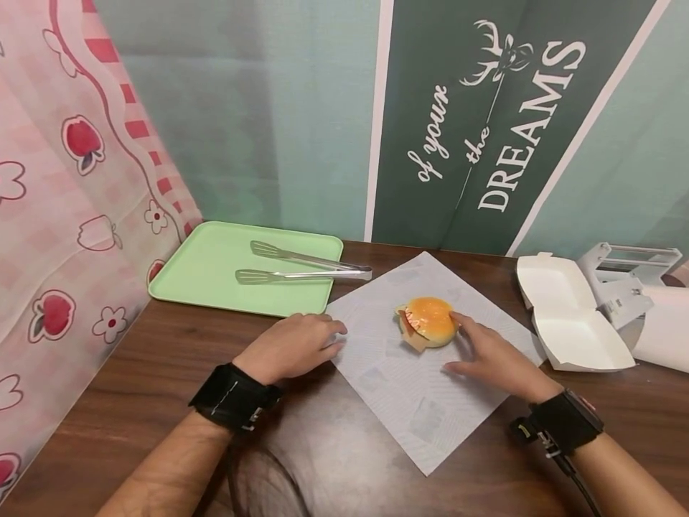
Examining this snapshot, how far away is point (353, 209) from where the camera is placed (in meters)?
0.641

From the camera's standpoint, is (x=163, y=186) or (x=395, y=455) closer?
(x=395, y=455)

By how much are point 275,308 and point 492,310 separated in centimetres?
38.1

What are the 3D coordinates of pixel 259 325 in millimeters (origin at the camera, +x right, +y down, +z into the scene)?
(-139, 122, 554)

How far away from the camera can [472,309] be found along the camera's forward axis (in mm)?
570

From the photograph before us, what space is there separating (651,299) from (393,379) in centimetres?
39.8

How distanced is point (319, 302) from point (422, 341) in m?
0.189

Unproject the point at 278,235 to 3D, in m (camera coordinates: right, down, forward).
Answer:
(-0.134, -0.052, 0.682)

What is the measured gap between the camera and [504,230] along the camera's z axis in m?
0.629

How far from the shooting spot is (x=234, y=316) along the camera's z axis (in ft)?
1.865

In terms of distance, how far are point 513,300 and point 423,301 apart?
0.622 feet

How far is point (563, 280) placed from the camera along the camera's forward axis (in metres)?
0.590

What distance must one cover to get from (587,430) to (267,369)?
0.343 m

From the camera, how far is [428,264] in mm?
655

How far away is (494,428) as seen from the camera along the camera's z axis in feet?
1.419

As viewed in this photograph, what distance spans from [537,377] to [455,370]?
10.8 centimetres

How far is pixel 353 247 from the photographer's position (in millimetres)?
684

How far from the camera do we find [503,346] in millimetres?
418

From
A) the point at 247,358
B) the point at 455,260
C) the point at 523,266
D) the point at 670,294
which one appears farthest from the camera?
the point at 455,260

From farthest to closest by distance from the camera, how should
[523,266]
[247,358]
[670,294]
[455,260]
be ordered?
1. [455,260]
2. [523,266]
3. [670,294]
4. [247,358]

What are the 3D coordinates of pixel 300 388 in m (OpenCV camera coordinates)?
(-0.062, 0.203, 0.471)

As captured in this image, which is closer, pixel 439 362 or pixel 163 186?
pixel 439 362

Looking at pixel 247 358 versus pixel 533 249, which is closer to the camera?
pixel 247 358
